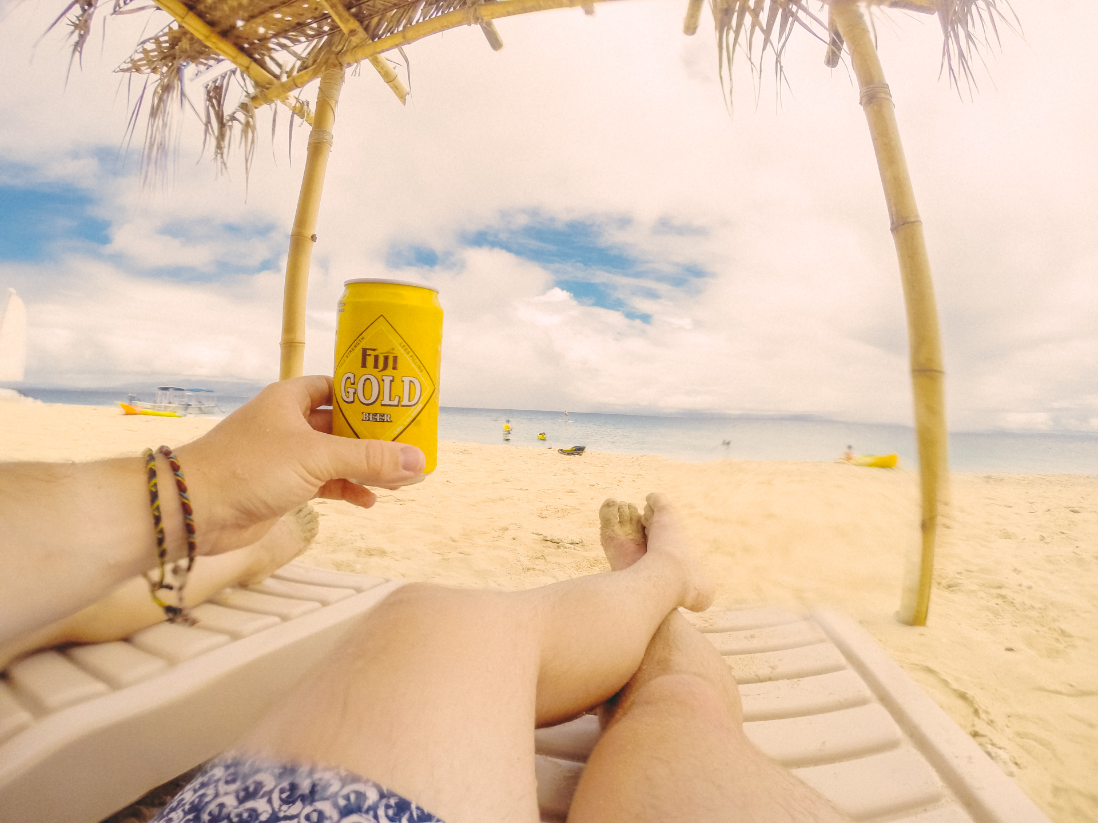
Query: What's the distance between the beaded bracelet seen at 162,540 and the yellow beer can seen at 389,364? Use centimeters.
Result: ~15.4 centimeters
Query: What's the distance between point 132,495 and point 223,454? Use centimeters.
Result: ~4.8 centimeters
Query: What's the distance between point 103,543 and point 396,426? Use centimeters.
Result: ~15.8 centimeters
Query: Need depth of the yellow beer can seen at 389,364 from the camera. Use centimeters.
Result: Close to 38.6 centimeters.
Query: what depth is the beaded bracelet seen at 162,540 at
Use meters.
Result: 0.338 meters from the camera.
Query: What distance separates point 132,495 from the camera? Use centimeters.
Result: The camera is 33.2 centimeters from point 132,495.
